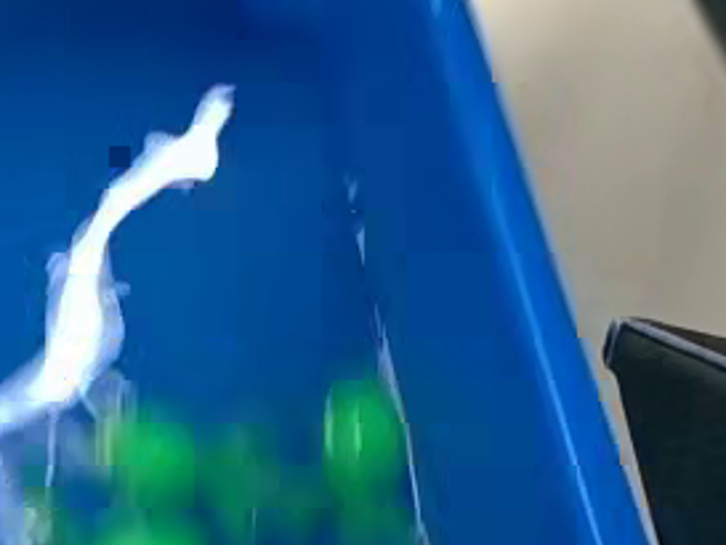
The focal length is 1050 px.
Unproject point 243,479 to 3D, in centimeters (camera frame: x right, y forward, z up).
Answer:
(-2.4, 20.5, -4.1)

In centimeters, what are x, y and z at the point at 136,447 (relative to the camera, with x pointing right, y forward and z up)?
(-4.5, 20.3, -3.5)

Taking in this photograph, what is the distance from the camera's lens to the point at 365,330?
0.776 ft

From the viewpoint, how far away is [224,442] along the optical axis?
0.210 metres

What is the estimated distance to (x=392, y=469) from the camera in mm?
215

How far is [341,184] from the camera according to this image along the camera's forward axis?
26.0 centimetres

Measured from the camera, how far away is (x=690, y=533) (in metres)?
0.091

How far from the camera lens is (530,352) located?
0.177 meters

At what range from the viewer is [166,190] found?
0.243 meters

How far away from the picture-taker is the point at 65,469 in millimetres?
198

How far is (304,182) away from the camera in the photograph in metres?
0.257

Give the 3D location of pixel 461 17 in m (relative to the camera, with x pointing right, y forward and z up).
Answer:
(0.019, 0.217, 0.052)
